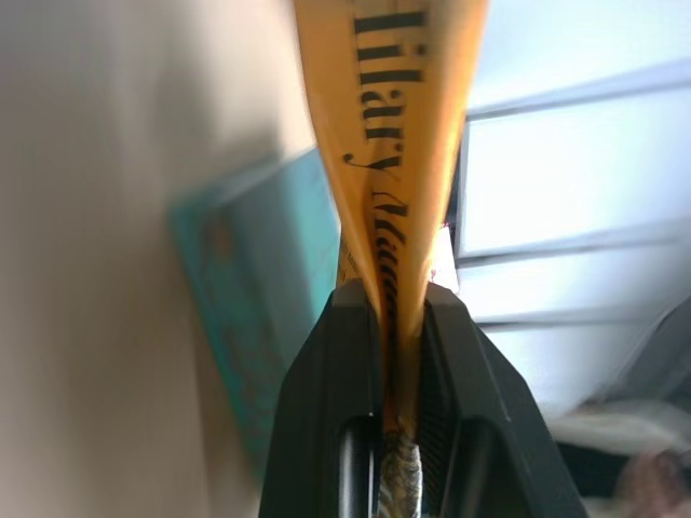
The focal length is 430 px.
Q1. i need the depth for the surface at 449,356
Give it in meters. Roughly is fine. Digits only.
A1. 0.06

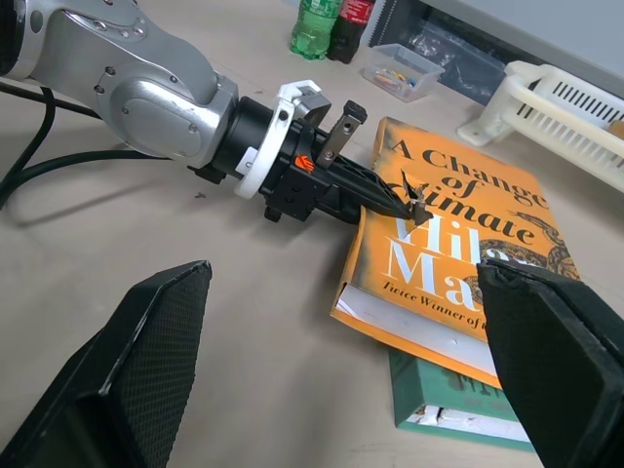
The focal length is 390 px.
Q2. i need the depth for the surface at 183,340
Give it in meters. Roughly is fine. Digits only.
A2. 0.08

